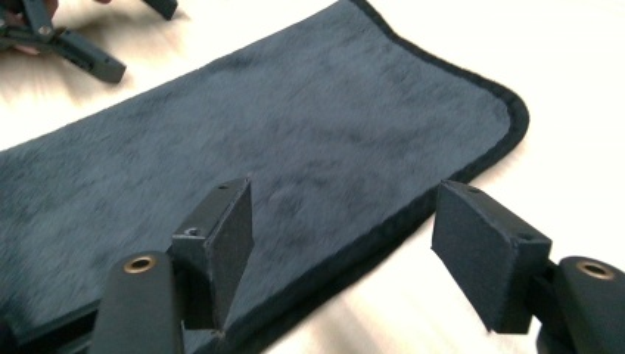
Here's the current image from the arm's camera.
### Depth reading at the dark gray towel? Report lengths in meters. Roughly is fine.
About 0.20 m.

